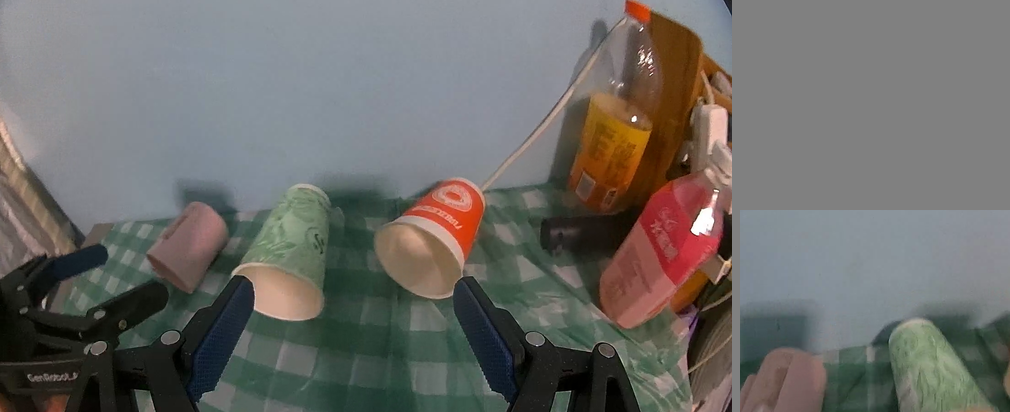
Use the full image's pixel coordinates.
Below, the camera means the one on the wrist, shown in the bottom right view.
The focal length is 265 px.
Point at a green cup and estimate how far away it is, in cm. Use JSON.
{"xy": [938, 391], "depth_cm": 20.4}
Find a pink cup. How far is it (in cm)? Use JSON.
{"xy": [785, 405], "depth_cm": 19.7}
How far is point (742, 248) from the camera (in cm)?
20.6
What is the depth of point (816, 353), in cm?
32.3
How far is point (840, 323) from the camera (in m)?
0.30
